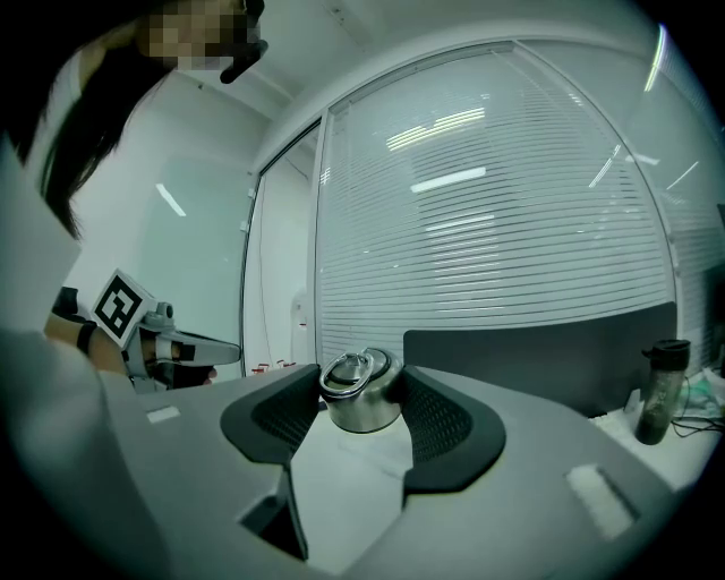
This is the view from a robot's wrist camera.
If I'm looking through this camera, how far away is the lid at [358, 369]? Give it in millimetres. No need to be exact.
Roughly 90 millimeters.
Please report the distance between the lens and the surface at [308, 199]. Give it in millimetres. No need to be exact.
Roughly 2236 millimeters.
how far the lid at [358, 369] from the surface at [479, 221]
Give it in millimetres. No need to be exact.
Roughly 479 millimeters.
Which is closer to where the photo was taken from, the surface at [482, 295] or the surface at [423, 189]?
The surface at [482, 295].
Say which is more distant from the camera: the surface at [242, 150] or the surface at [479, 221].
The surface at [242, 150].
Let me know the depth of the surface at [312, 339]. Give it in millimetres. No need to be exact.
Roughly 644 millimeters.
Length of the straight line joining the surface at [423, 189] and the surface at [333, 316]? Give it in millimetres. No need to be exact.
Roughly 533 millimeters.
